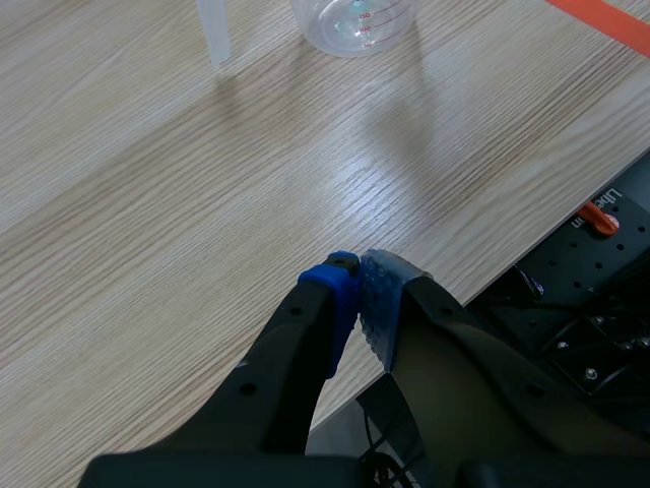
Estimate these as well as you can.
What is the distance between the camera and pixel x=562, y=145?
Somewhere near 20.3 centimetres.
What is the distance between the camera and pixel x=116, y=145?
Somewhere near 25.4 centimetres.
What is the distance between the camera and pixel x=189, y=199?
Somewhere near 22.8 centimetres.
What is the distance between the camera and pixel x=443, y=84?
Somewhere near 22.9 centimetres.
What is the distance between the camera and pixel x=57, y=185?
Somewhere near 24.9 centimetres.
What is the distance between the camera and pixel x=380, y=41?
Somewhere near 24.6 centimetres.
